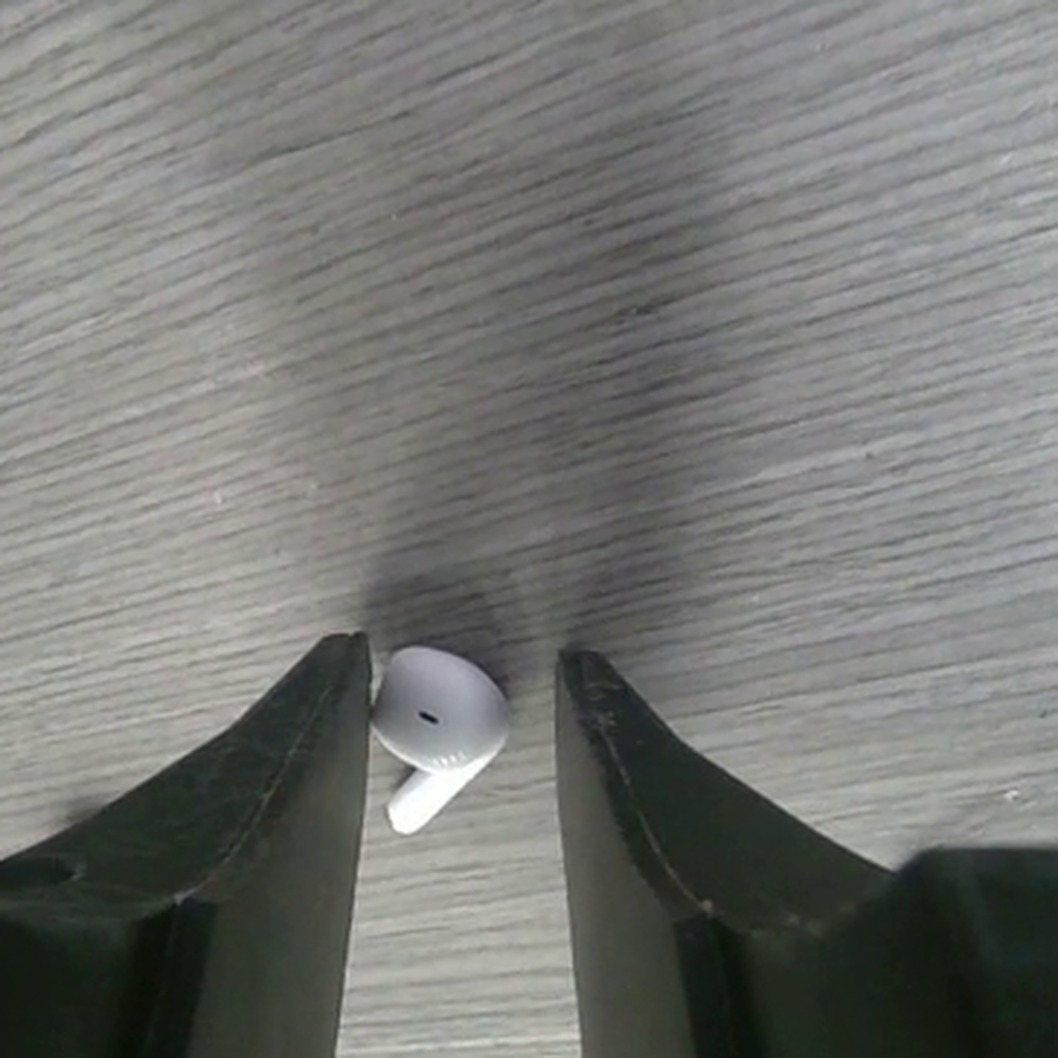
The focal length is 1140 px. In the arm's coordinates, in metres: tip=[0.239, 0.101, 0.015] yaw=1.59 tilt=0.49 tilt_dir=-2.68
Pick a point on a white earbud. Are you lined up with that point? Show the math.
White earbud: pixel (437, 719)
Going straight down, the gripper lands at: (456, 682)
Offset right in the picture ≈ -0.002 m
Offset up in the picture ≈ -0.003 m
Picture right, in the arm's axes = (cos(yaw), sin(yaw)) = (cos(1.59), sin(1.59)) = (-0.019, 1.000)
Picture up, in the arm's axes = (-sin(yaw), cos(yaw)) = (-1.000, -0.019)
Move = offset right * picture right + offset up * picture up = -0.002 * (-0.019, 1.000) + (-0.003) * (-1.000, -0.019) = (0.003, -0.002) m
New position = tip + move = (0.239, 0.101) + (0.003, -0.002) = (0.242, 0.099) m
Length of the move = sqrt(0.003^2 + (-0.002)^2) = 0.004 m
Lined up (within 0.02 m)? 0.004 < 0.02, so yes
